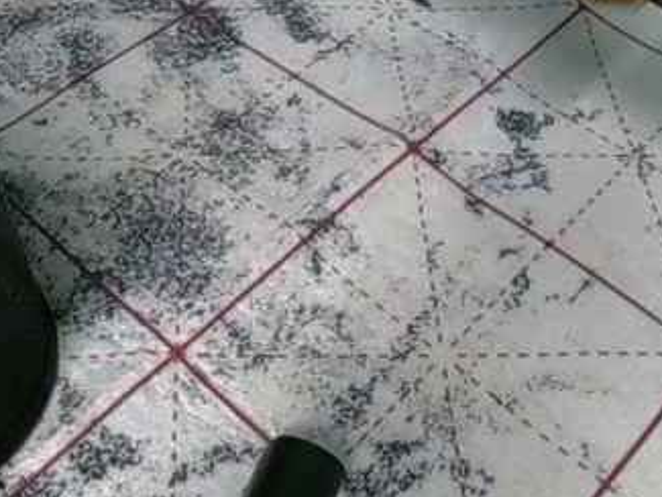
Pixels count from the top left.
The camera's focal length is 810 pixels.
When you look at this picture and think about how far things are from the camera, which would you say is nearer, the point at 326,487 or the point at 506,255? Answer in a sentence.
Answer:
Of the two, the point at 326,487 and the point at 506,255, the one nearest the camera is the point at 326,487.
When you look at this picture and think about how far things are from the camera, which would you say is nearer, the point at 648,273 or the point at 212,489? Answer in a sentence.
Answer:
Of the two, the point at 648,273 and the point at 212,489, the one nearest the camera is the point at 212,489.
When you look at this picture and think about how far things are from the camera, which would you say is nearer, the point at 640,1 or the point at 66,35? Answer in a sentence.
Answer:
Of the two, the point at 640,1 and the point at 66,35, the one nearest the camera is the point at 640,1.
